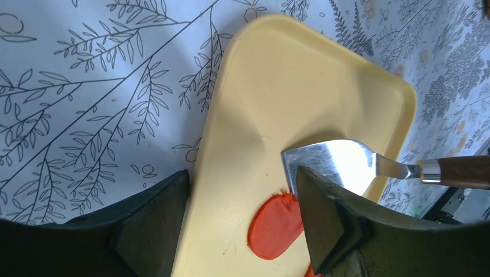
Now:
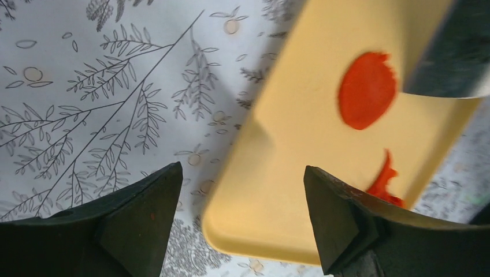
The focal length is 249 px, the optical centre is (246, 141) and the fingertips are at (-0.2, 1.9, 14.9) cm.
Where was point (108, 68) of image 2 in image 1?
[112, 35]
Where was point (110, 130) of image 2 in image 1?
[102, 111]
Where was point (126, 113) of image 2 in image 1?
[125, 92]
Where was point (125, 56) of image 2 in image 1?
[135, 25]
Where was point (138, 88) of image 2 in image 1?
[144, 64]
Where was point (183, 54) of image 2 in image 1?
[199, 35]
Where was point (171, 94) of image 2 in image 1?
[179, 78]
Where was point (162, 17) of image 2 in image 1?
out of view
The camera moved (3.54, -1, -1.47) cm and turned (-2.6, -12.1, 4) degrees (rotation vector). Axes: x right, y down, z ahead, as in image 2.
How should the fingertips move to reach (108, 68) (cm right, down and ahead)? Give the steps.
Match in image 1: (112, 35)
Lens distortion: small
Corrected for the turn = (112, 35) rotated by (2.6, 12.1, -4) degrees = (165, 39)
Parallax in x = 165 - 108 = 57 px
Pixels from centre = 165 - 246 = -81 px
Depth = (focal length · move right - pixels from centre · move ahead) / parallax = (249 · 3.54 - (-81) · (-1.47)) / 57 = (881.46 - 119.07) / 57 = 762.39 / 57 = 13.4 cm
Right of the camera = (x - centre x) · depth / focal length = (108 - 246) · 13.4 / 249 = -7.4 cm
Down from the camera = (y - centre y) · depth / focal length = (68 - 141) · 13.4 / 249 = -3.9 cm
Offset = (right, down, depth) - fingertips = (-7.4, -3.9, 13.4) - (-0.2, 1.9, 14.9) = (-7.2, -5.8, -1.5) cm
Between the fingers? no
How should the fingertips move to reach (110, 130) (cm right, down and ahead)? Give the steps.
Match in image 1: (102, 111)
Lens distortion: small
Corrected for the turn = (102, 111) rotated by (2.6, 12.1, -4) degrees = (163, 110)
Parallax in x = 163 - 110 = 53 px
Pixels from centre = 163 - 246 = -83 px
Depth = (focal length · move right - pixels from centre · move ahead) / parallax = (249 · 3.54 - (-83) · (-1.47)) / 53 = (881.46 - 122.01) / 53 = 759.45 / 53 = 14.3 cm
Right of the camera = (x - centre x) · depth / focal length = (110 - 246) · 14.3 / 249 = -7.8 cm
Down from the camera = (y - centre y) · depth / focal length = (130 - 141) · 14.3 / 249 = -0.6 cm
Offset = (right, down, depth) - fingertips = (-7.8, -0.6, 14.3) - (-0.2, 1.9, 14.9) = (-7.6, -2.5, -0.6) cm
Between the fingers? no
